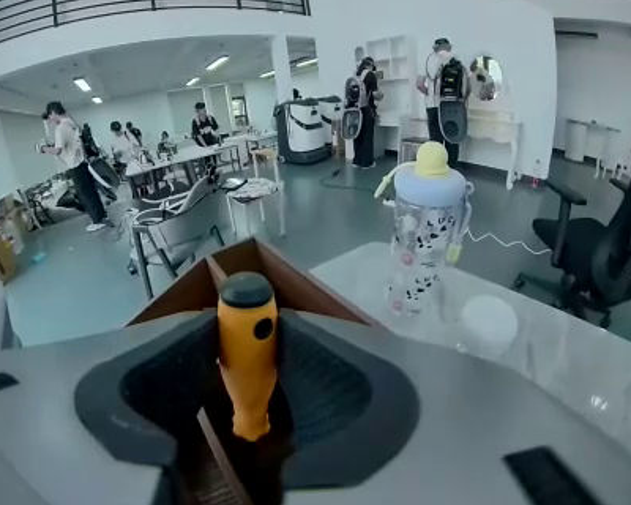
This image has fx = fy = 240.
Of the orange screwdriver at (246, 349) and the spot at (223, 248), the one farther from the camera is the spot at (223, 248).
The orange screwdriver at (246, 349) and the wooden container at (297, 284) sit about 0.09 meters from each other.
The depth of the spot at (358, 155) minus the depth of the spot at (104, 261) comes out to 1.74 meters.
